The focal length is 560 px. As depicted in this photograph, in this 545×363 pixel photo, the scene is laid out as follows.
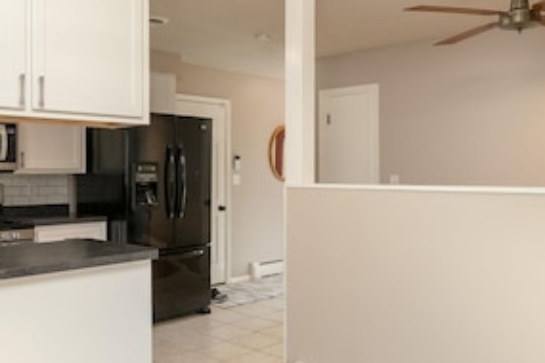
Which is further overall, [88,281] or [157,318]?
[157,318]

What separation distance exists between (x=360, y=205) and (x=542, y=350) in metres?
1.11

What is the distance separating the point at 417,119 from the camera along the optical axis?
17.5 feet

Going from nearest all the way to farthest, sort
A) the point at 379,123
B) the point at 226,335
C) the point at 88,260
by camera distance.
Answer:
1. the point at 88,260
2. the point at 226,335
3. the point at 379,123

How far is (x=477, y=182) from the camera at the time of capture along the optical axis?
4.94 meters

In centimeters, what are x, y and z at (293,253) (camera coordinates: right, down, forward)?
(12, 44, 344)

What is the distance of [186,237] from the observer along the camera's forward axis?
16.2 feet

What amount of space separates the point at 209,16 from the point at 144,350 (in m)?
2.72

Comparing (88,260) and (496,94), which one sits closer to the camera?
(88,260)

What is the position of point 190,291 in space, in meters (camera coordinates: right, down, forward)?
(-0.75, 0.98, 4.99)

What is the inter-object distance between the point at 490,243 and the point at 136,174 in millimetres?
2878

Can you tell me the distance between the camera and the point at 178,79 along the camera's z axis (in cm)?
579

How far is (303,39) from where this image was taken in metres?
3.44

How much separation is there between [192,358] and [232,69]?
11.5ft

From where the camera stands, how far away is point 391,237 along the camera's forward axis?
301 centimetres

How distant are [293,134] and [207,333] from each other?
6.42ft

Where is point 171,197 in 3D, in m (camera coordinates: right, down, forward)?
(-0.89, 0.14, 4.81)

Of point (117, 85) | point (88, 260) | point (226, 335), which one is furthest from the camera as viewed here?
point (226, 335)

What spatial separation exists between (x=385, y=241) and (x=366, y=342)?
22.4 inches

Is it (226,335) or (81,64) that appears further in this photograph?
(226,335)

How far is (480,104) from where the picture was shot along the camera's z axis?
4.93m

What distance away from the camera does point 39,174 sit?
15.2 feet

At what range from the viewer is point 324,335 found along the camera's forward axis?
3.28m
